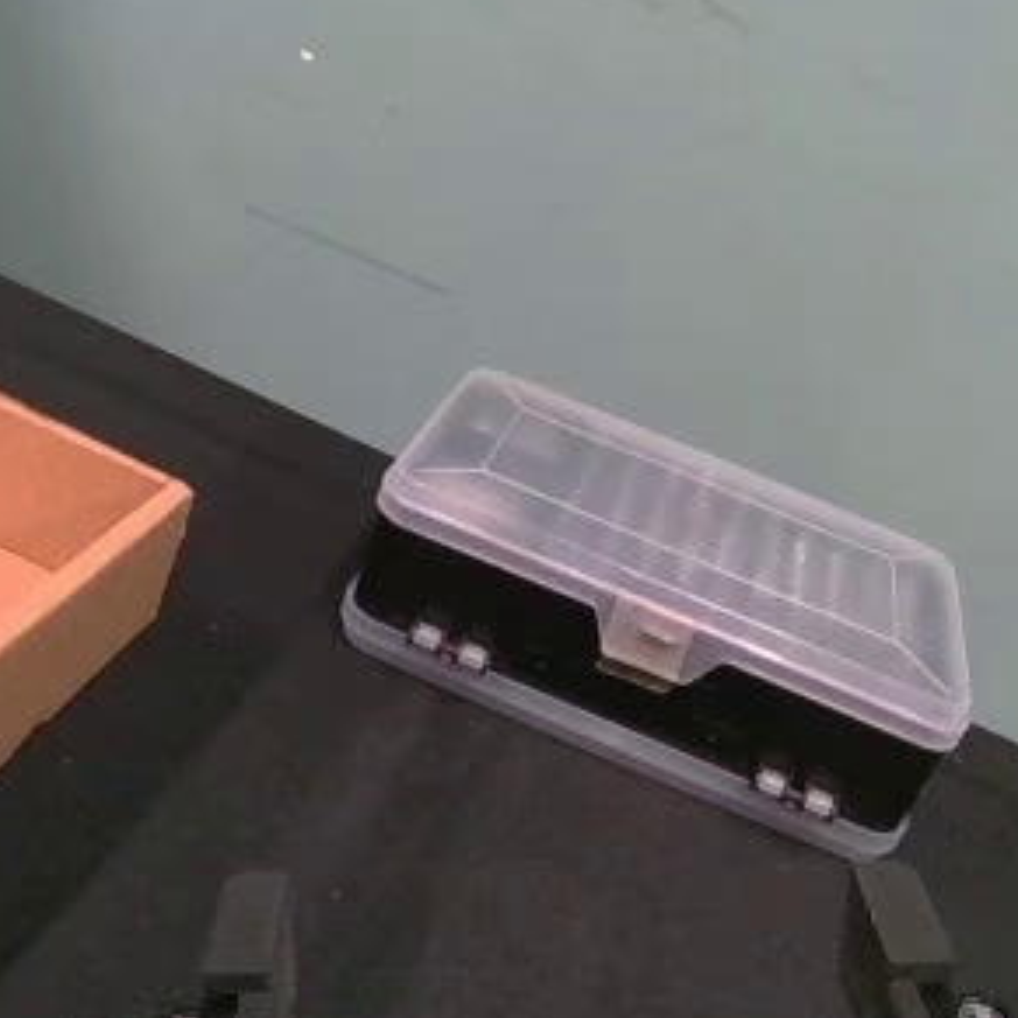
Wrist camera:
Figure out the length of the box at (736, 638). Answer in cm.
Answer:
15.2 centimetres.
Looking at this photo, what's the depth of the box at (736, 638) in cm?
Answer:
33.2 centimetres.
